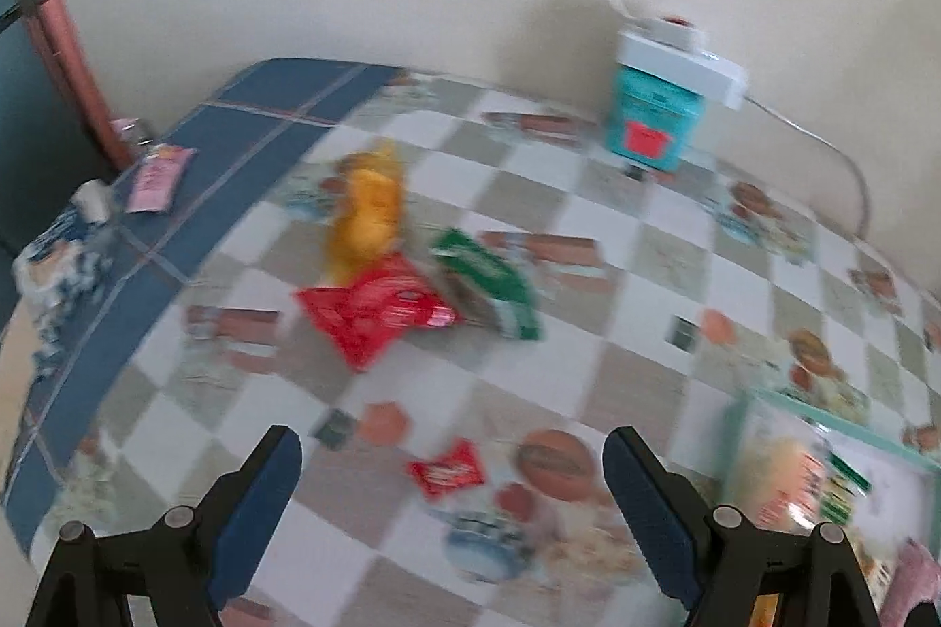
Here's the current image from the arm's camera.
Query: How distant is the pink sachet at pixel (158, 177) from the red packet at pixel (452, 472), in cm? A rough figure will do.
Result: ~41 centimeters
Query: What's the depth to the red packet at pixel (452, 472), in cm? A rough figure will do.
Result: ~21 centimeters
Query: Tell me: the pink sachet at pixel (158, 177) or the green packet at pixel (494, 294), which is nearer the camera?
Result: the green packet
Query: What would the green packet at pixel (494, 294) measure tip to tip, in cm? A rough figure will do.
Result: ~8 centimeters
